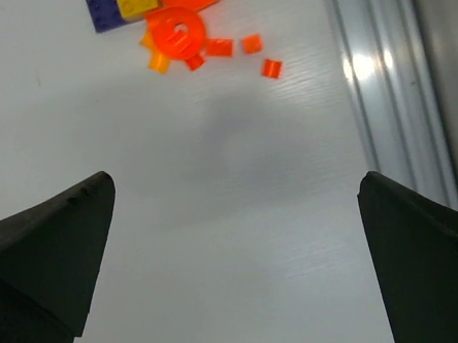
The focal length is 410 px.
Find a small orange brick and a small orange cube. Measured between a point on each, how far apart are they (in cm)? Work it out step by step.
Small orange brick: at (219, 47), depth ≈ 35.5 cm
Small orange cube: at (271, 69), depth ≈ 35.8 cm
Offset in the image plane ≈ 5.0 cm
Depth offset = 35.8 − 35.5 = 0.3 cm
Total distance = √(offset in the image plane² + depth offset²) = √(5.0² + 0.3²) = 5.0 cm
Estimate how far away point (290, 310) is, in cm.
38.5
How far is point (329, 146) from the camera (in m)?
0.37
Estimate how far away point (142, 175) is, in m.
0.38
